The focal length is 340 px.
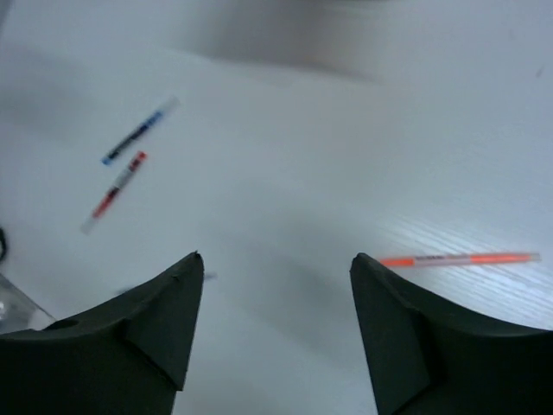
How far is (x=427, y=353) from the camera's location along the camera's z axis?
0.073m

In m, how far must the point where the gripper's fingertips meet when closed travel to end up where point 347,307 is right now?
0.212

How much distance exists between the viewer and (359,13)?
1.227 feet

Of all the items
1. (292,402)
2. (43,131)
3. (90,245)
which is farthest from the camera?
(43,131)

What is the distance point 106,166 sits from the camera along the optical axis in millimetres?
475

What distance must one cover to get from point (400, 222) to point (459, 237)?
53 mm

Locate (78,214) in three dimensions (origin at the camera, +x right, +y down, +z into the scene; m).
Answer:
(-0.293, 0.004, 0.483)

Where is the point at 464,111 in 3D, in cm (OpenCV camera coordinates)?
(17.4, -9.6, 32.3)

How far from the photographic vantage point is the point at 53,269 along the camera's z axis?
0.486m

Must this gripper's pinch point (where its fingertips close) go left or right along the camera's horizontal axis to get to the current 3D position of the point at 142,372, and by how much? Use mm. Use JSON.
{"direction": "left", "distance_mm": 31}

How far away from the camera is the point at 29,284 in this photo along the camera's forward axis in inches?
19.63

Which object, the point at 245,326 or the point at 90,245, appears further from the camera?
the point at 90,245

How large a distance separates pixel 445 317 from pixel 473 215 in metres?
0.269

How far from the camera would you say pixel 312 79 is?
0.383 meters

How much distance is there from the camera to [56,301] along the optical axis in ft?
1.559

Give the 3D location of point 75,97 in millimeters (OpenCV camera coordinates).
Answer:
(-320, -177, 519)

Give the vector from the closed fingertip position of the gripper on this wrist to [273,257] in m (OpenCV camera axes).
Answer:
(-0.007, 0.028, 0.222)

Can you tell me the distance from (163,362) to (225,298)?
29.3 centimetres

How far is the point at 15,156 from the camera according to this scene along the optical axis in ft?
1.809

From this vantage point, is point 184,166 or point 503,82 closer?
point 503,82

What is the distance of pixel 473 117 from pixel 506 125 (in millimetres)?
29

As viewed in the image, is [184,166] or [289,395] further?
[184,166]

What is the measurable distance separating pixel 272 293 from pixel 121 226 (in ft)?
0.763

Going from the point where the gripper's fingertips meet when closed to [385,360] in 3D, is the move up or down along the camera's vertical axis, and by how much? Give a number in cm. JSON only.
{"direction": "down", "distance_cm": 2.3}

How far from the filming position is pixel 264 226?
1.244 ft

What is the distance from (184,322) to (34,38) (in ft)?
2.254

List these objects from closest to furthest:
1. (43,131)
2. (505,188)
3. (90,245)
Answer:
1. (505,188)
2. (90,245)
3. (43,131)
